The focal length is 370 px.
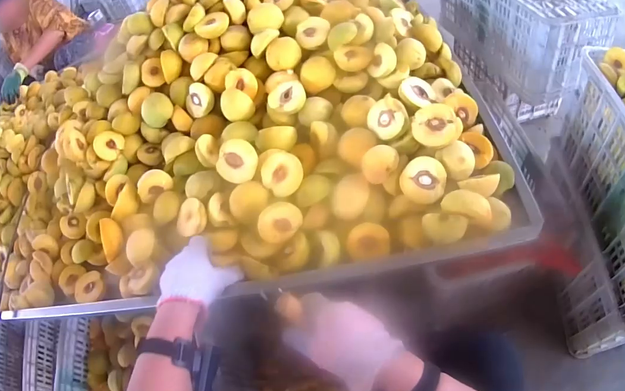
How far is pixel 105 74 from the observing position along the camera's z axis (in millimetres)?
712

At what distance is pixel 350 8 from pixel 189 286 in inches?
23.04

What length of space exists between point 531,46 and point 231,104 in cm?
73.3

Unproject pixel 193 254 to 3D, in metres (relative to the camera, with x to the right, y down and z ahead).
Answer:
(-0.175, 0.083, 0.508)

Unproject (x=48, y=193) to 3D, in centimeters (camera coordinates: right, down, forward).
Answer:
(-71.7, -1.9, 79.9)

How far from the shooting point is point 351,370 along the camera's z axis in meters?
0.345

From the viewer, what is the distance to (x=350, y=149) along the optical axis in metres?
0.590

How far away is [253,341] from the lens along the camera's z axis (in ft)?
2.719

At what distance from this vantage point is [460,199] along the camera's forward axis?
1.550ft

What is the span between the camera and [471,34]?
101.9cm

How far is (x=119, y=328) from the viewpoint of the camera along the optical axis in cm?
79.9

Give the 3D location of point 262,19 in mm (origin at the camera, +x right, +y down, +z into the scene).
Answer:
(-105, -357, 675)

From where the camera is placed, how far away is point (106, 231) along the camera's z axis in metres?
0.561

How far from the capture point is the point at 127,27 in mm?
693
